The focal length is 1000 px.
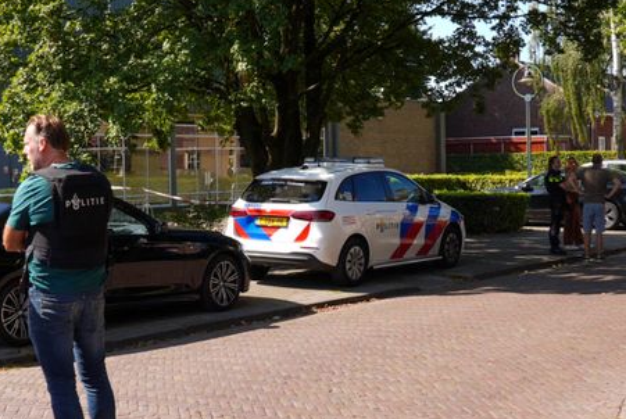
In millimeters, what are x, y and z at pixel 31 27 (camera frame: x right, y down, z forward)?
(-4200, -2719, 14902)

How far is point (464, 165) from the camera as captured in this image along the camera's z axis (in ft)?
174

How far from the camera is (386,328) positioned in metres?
10.8

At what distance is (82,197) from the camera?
5.10 meters

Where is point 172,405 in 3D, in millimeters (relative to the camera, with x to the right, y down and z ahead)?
(-1028, 1441, 7273)

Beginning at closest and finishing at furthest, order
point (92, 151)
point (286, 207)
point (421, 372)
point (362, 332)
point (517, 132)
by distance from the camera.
1. point (421, 372)
2. point (362, 332)
3. point (286, 207)
4. point (92, 151)
5. point (517, 132)

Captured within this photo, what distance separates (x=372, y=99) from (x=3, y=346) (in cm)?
1269

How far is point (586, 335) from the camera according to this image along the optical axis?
34.0ft

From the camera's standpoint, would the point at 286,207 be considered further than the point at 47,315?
Yes

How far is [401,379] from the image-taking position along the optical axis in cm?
823

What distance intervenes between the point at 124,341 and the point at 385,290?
477 centimetres

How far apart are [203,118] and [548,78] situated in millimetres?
31417

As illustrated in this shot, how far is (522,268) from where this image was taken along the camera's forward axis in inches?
647

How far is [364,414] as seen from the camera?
277 inches

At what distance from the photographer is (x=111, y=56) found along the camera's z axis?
14573mm

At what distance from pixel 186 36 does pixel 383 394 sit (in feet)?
26.6

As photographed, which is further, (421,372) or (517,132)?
(517,132)

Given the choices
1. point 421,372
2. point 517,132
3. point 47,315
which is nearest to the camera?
point 47,315

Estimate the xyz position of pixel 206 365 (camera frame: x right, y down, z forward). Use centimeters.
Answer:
(-95, 139, 885)

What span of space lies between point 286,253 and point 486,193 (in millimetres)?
9831

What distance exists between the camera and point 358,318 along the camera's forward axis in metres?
11.6

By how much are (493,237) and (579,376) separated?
507 inches

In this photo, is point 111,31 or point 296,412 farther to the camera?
point 111,31
